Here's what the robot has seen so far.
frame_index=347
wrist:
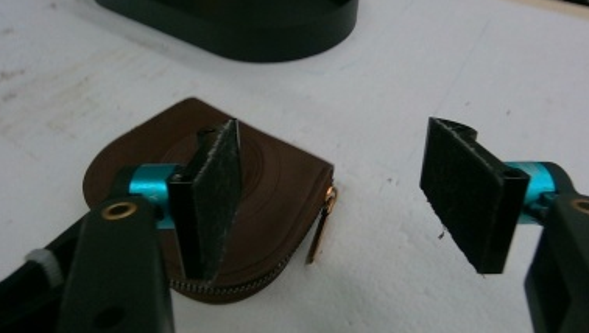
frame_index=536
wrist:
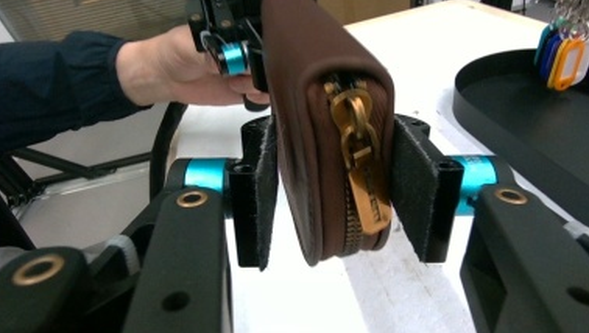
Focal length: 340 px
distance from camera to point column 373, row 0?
1839 mm.
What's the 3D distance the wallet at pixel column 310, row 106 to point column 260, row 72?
89 mm.
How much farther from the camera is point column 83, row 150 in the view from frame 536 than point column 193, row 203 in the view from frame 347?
1600 mm.
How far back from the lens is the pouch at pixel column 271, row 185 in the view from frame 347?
155 mm.
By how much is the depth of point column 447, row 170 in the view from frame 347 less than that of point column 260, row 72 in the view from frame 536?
71 mm.
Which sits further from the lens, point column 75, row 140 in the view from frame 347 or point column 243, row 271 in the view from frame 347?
Point column 75, row 140 in the view from frame 347.
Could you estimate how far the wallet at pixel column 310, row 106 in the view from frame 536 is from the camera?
89 mm.
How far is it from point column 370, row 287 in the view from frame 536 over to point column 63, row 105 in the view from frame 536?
311 mm.
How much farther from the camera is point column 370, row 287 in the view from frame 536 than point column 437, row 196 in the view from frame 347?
105 mm.
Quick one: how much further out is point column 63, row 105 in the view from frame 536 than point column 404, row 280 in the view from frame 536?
107 mm.
